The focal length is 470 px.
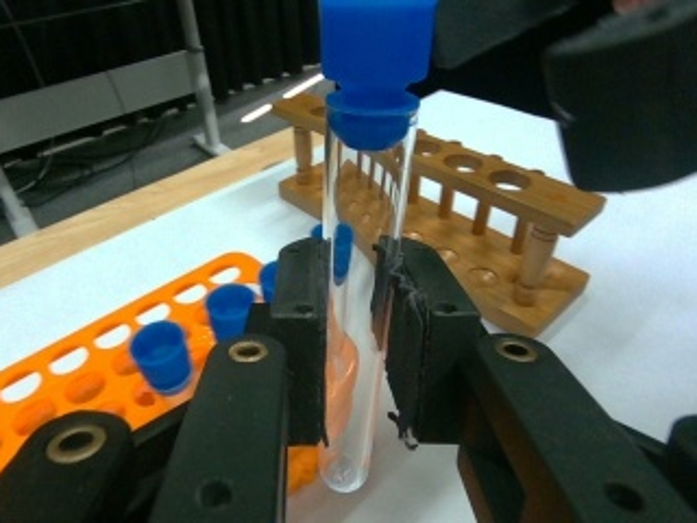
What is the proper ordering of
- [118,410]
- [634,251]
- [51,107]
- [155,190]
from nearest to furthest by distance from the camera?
[118,410] < [634,251] < [155,190] < [51,107]

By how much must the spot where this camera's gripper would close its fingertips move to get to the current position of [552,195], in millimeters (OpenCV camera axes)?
(105, -42, 140)

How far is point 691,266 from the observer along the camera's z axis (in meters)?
0.34

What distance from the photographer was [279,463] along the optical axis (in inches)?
2.01

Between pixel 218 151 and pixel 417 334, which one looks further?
pixel 218 151

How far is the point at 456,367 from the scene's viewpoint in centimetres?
7.8

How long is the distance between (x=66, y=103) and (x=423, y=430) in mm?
1742

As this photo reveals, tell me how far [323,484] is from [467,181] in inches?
6.82

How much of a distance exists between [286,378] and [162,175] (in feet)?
6.06

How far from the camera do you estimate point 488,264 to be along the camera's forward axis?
0.32 meters

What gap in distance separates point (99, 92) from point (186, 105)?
0.72 meters

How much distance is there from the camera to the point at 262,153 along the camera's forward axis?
0.53 meters

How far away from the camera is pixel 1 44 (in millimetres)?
1515

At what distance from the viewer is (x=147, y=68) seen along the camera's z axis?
1583 mm

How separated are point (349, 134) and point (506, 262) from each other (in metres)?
0.28

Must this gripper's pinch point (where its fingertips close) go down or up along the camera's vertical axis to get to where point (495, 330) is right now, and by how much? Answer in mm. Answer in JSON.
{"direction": "down", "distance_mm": 34}

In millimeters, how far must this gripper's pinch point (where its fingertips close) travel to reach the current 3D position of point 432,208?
273

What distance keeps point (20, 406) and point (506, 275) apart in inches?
10.87

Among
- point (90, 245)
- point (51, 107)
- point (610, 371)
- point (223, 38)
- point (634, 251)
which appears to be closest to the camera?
point (610, 371)

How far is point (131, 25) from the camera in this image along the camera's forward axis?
1.83 metres

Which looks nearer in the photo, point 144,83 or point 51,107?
point 51,107

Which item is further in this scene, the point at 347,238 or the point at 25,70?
the point at 25,70

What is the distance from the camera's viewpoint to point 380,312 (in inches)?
3.27

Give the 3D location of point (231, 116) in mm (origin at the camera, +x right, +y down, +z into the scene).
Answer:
(-548, -679, 2179)

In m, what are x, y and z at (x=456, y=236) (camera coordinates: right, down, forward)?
(0.076, -0.018, 0.345)

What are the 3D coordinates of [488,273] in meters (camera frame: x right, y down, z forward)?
(0.090, 0.008, 0.314)

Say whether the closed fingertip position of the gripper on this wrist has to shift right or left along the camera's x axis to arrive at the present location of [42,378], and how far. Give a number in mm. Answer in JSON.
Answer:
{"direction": "left", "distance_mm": 142}
